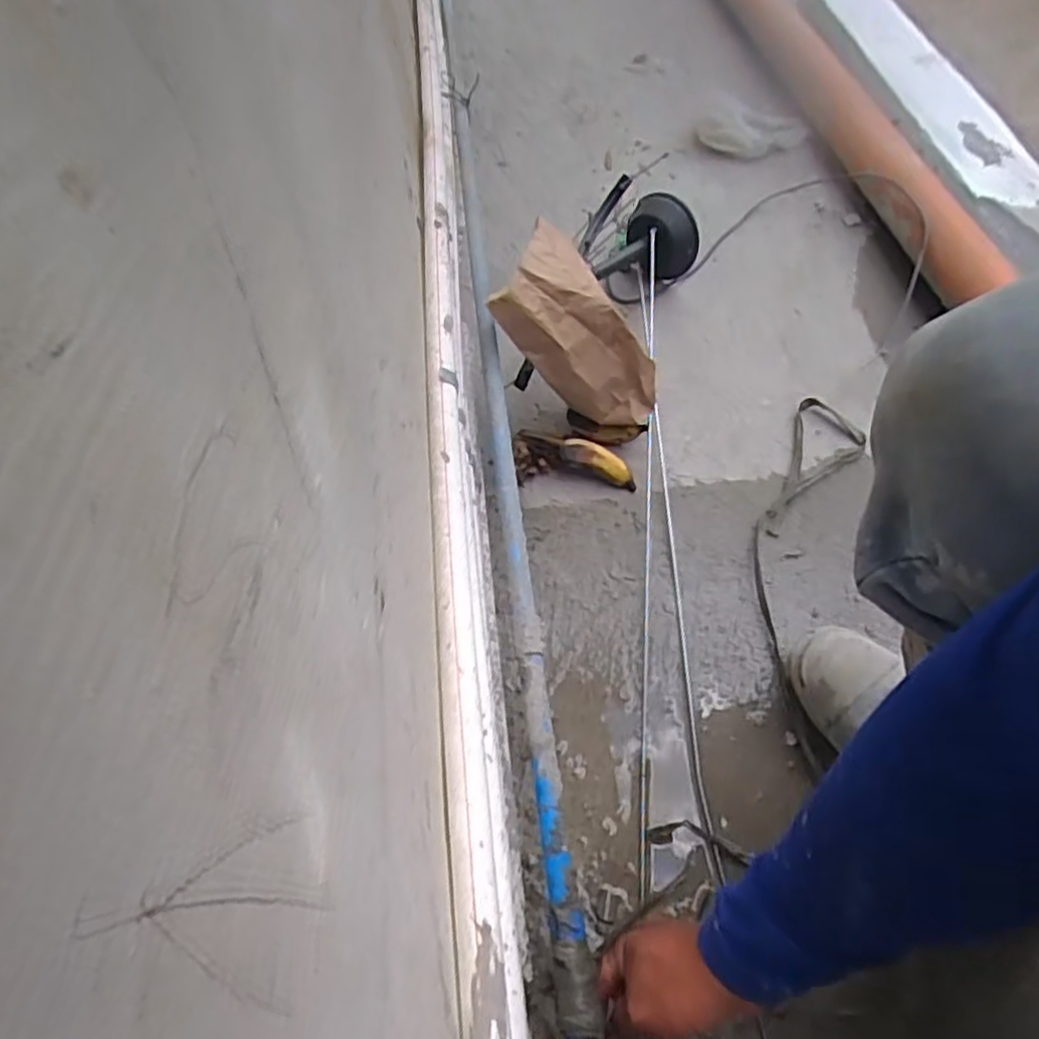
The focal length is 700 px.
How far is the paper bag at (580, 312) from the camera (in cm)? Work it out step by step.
Endpoints: (527, 245), (646, 423)
True size ≈ 24.5 cm
Size in pixels = √((646 - 527)² + (423 - 245)²) = 214 px
Distance from the camera = focal length × true size / size in pixels = 700 × 24.5 / 214 = 80.1 cm
